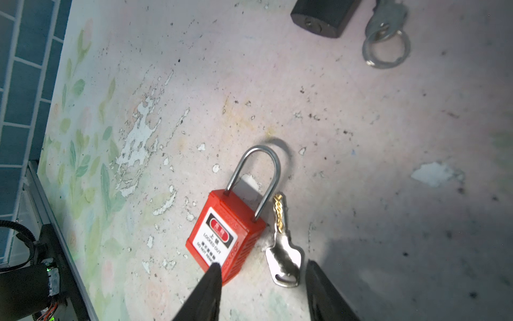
Quick check: is the hand left or right of the red padlock in the frame?
right

Robot gripper question: is the silver key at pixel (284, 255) within 0.01m of the fingertips in a straight line?
no

